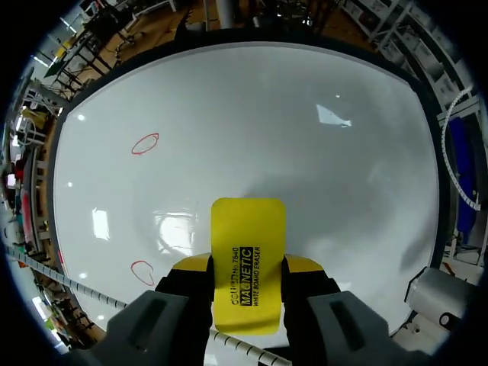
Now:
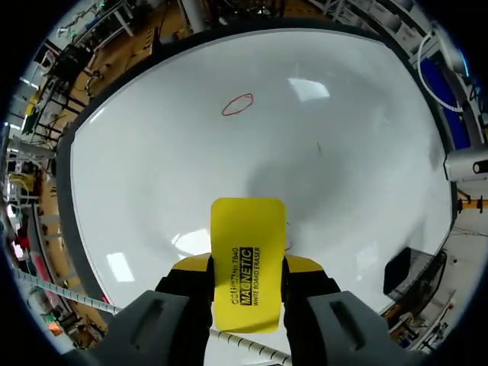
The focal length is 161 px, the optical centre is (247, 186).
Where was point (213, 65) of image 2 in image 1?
[149, 90]
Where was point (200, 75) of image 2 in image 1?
[135, 101]
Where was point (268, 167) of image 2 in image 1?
[144, 216]
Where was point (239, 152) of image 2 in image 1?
[130, 193]
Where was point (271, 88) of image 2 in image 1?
[176, 131]
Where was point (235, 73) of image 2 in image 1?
[158, 105]
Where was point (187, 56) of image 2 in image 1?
[141, 72]
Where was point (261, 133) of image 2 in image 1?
[148, 182]
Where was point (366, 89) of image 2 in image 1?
[329, 145]
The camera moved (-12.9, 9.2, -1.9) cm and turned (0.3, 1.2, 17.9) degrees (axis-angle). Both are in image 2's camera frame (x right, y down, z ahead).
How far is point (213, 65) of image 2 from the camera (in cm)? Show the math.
Match in image 1: (149, 90)
Lens distortion: too large to triangulate
Depth by eye ≈ 18.3 cm
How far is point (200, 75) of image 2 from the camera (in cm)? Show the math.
Match in image 1: (135, 101)
Lens distortion: too large to triangulate
Depth by eye ≈ 18.3 cm
